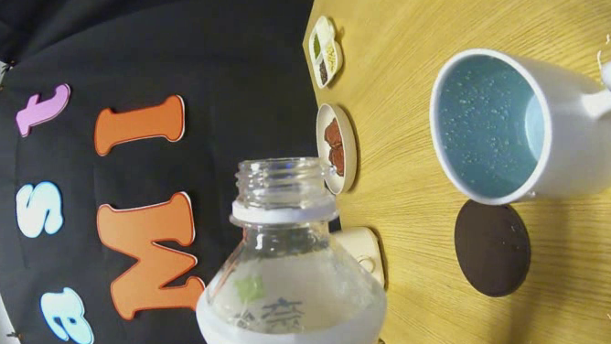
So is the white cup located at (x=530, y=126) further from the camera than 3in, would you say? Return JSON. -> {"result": true}
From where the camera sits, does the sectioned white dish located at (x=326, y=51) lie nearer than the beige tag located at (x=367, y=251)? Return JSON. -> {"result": false}
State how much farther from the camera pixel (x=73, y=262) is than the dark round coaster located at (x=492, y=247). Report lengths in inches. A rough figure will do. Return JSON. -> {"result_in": 16}
